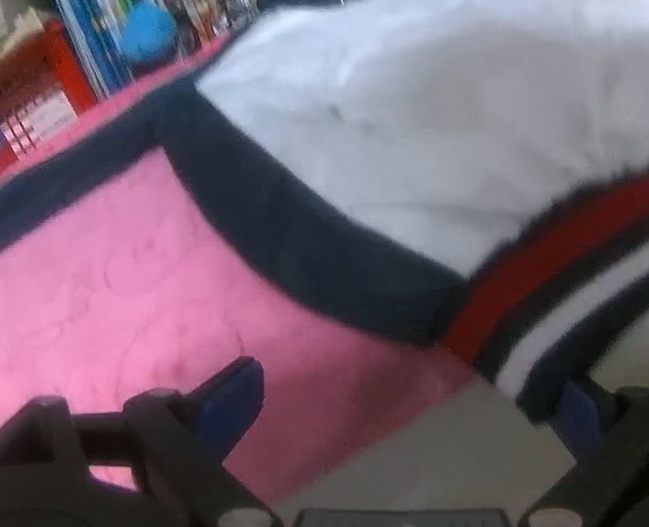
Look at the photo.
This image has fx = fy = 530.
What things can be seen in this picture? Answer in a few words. Pink, white and dark fabric, a striped band, a red basket, a blue ball-like item, gripper fingers
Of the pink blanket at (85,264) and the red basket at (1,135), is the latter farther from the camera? Yes.
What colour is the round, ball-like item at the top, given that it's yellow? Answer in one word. Blue
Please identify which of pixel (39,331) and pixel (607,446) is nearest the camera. Pixel (607,446).
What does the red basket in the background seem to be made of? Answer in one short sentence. It seems to be made of plastic.
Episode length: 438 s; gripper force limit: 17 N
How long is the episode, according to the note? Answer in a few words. 438 s
